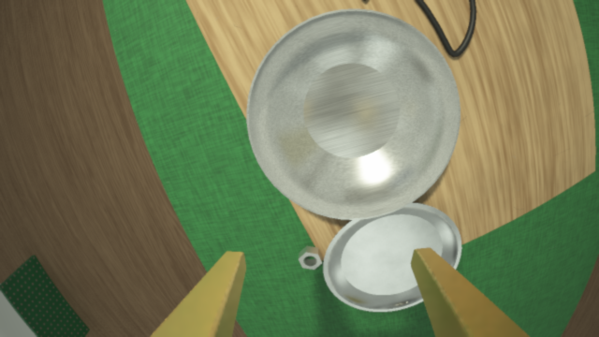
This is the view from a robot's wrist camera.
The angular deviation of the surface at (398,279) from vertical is 90 deg.
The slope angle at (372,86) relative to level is 0 deg.
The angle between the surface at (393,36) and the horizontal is 49 deg.
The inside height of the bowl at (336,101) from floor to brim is 3.6 cm.
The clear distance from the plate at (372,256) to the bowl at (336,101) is 1.7 cm.
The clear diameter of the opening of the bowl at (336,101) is 13.7 cm.
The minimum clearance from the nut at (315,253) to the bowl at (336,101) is 6.3 cm.
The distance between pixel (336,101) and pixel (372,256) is 14.6 cm.
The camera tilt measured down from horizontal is 68 deg.
